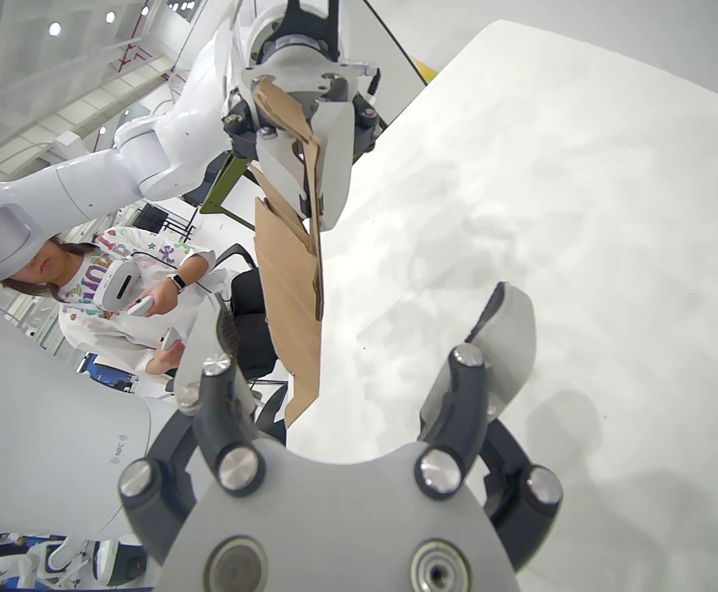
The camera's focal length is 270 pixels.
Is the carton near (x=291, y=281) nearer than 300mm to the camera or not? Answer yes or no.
yes
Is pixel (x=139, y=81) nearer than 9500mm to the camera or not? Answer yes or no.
yes
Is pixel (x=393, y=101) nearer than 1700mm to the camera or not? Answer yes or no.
yes
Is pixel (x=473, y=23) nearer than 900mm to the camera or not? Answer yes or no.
no
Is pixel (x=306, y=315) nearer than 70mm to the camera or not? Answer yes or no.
no
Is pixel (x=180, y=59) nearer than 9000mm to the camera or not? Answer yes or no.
yes
